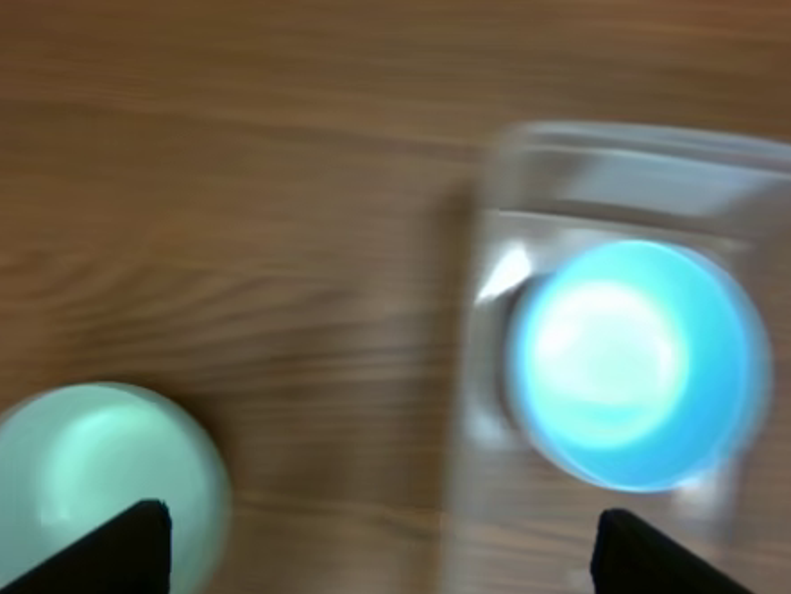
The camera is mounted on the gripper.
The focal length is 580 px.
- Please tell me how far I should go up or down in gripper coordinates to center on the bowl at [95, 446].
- down: 12.7 cm
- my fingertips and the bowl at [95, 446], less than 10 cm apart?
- no
